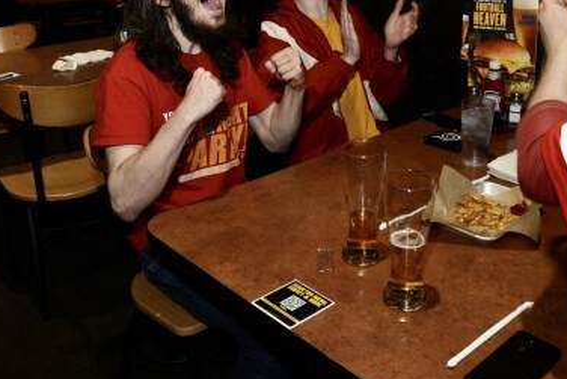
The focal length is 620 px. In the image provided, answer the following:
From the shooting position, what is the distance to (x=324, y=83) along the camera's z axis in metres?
2.25

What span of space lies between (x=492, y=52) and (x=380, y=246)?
3.80ft

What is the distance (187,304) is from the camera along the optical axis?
1.87 metres

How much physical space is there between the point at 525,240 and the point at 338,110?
127cm

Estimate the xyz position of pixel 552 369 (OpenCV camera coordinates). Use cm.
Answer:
(44, 29, 102)

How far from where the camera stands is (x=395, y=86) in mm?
2557

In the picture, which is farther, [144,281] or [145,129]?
[144,281]

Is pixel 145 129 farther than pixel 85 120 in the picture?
No

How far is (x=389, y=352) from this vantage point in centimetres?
107

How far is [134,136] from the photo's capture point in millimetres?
1727

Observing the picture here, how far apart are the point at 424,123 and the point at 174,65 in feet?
2.89

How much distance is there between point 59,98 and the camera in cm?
252

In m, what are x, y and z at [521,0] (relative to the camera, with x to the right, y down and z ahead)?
(0.85, -0.67, 2.08)

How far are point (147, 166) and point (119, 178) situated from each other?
10 centimetres

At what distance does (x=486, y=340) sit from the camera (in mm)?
1086

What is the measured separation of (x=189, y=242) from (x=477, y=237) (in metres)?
0.63

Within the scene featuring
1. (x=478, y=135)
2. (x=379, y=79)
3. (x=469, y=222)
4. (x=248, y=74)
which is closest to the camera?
(x=469, y=222)

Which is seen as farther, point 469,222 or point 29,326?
point 29,326

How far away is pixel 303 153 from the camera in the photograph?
8.27 ft

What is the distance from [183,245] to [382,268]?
431 millimetres

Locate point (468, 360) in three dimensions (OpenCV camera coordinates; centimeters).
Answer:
(31, 28, 105)

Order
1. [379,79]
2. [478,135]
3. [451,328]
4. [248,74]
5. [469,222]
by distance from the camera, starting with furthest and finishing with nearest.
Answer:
1. [379,79]
2. [248,74]
3. [478,135]
4. [469,222]
5. [451,328]

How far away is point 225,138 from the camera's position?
196cm
